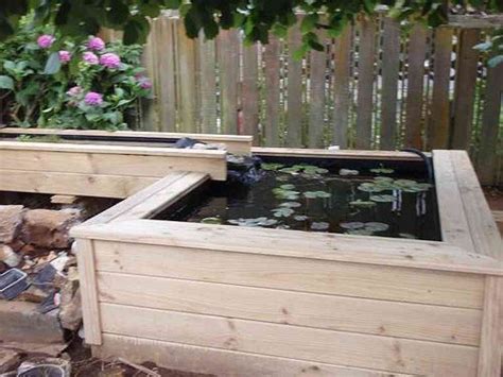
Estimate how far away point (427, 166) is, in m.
3.20
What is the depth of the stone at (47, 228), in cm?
254.5
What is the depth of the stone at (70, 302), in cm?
215.6
